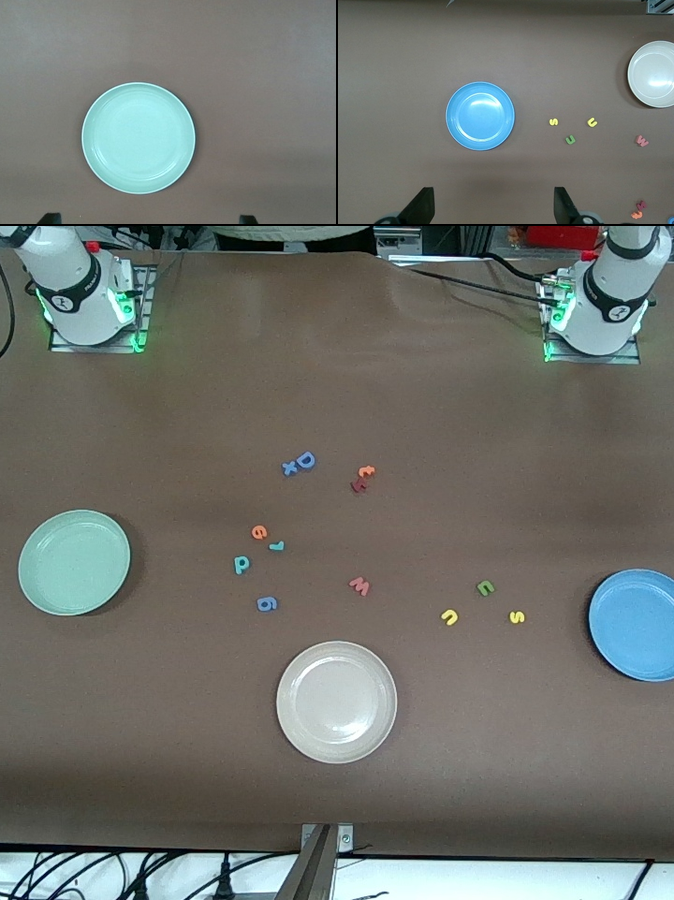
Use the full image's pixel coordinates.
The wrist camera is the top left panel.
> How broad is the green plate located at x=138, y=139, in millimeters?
199
